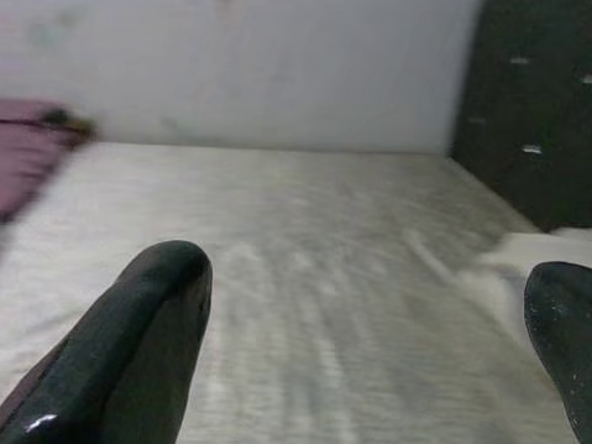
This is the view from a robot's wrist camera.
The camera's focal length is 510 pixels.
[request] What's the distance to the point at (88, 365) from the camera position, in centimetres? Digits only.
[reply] 7
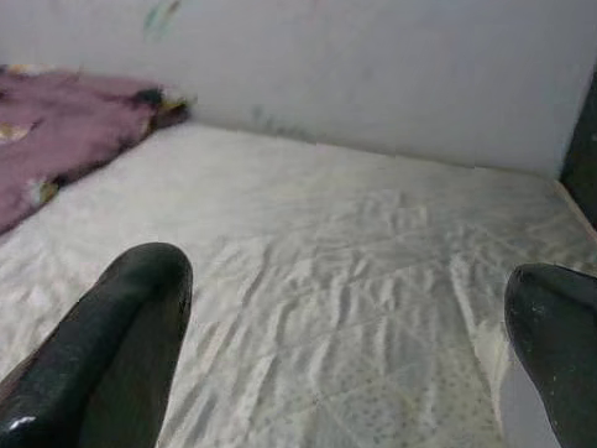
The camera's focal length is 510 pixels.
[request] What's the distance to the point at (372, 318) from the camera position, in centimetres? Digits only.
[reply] 74
